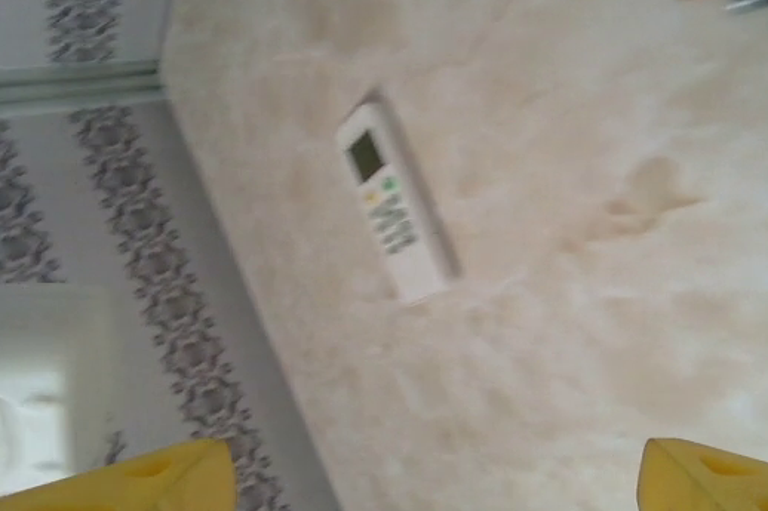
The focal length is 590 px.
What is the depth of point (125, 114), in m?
0.75
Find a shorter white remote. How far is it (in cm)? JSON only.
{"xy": [408, 237], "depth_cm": 37.5}
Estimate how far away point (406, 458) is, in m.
0.49
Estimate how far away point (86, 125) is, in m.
0.72
